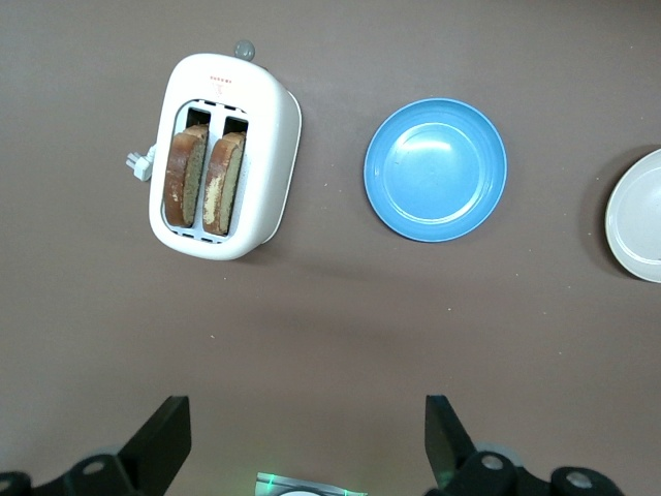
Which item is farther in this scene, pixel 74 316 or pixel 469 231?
pixel 74 316

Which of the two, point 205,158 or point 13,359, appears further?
point 13,359

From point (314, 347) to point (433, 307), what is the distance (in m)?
0.199

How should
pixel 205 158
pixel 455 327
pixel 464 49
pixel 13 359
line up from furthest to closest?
pixel 13 359 → pixel 455 327 → pixel 464 49 → pixel 205 158

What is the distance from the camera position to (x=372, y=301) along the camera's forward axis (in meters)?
0.624

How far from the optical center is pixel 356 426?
66.7 centimetres

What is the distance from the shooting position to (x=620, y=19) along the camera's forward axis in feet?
1.751

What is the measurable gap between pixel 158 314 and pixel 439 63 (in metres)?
0.571

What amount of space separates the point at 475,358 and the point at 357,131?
396 millimetres

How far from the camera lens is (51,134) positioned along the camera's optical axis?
23.50 inches

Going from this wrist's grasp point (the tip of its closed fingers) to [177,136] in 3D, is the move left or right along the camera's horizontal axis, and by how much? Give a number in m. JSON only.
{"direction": "left", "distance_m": 0.144}

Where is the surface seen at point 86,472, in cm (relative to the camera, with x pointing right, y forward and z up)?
(-6.3, 10.1, -5.6)

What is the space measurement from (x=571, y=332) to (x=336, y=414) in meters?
0.398

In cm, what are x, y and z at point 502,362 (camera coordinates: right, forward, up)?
(26.8, 63.4, -17.4)

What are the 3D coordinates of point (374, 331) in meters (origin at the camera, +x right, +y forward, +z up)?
(0.064, 0.633, -0.124)

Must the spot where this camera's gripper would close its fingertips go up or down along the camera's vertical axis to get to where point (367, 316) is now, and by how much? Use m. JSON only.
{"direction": "down", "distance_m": 0.039}

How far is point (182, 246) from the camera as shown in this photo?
45.1 cm

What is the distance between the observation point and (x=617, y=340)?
0.619 metres

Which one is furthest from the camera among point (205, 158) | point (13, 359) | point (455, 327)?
point (13, 359)

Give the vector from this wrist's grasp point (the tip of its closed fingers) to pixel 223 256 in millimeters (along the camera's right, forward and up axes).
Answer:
(-114, 289, 57)

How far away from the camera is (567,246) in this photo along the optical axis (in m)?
0.595

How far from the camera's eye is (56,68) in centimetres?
57.8

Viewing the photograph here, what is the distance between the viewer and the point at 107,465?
0.104 metres

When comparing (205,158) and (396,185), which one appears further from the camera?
(396,185)

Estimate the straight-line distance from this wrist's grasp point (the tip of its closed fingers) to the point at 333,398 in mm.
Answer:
526

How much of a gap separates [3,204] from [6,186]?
2.9cm

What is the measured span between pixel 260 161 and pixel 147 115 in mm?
269
